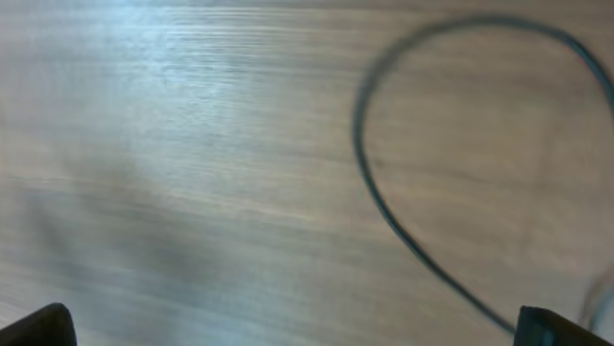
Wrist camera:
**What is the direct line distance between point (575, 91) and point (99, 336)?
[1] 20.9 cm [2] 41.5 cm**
2

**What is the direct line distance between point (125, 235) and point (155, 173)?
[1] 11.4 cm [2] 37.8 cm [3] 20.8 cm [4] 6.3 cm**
4

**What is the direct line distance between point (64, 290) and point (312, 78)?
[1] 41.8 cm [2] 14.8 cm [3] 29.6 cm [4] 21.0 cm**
3

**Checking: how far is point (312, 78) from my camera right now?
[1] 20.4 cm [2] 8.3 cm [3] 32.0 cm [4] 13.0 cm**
3

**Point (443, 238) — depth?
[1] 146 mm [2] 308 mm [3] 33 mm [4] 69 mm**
2

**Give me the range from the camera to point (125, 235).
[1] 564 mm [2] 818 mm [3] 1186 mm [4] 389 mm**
4

